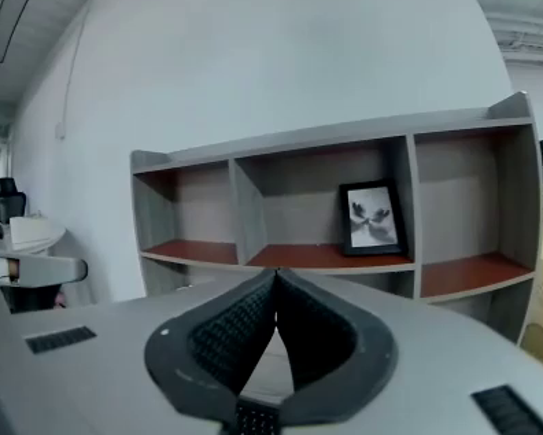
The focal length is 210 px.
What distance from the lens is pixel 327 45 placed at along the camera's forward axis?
377 mm

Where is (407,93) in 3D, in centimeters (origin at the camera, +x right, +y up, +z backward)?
(30.4, 25.5, -34.7)

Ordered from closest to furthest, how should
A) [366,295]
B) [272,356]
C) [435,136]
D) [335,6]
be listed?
[366,295] < [435,136] < [335,6] < [272,356]

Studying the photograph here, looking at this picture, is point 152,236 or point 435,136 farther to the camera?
point 152,236

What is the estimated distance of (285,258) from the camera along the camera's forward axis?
0.423 metres

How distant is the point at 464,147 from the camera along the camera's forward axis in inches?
13.08

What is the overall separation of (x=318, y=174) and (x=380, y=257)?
0.708 ft

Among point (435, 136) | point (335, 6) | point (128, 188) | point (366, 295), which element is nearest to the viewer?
point (366, 295)

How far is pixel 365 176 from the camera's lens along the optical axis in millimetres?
421

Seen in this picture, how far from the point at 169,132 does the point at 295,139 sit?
409mm

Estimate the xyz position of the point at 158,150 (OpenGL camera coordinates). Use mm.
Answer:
(-370, 203, -597)

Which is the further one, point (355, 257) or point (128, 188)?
point (128, 188)

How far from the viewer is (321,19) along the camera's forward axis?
0.364 m

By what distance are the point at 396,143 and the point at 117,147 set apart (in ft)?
3.024

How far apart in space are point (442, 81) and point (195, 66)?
26.79 inches

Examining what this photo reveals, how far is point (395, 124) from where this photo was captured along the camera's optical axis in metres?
0.364

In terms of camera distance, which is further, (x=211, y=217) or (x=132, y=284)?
(x=132, y=284)

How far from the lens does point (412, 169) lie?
0.904ft

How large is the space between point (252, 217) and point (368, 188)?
252 millimetres

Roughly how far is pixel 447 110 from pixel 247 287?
52.2 centimetres

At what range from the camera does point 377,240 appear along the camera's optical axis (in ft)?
1.200

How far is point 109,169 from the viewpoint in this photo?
0.714 meters

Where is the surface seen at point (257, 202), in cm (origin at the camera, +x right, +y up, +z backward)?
(-3.3, 3.4, -47.4)
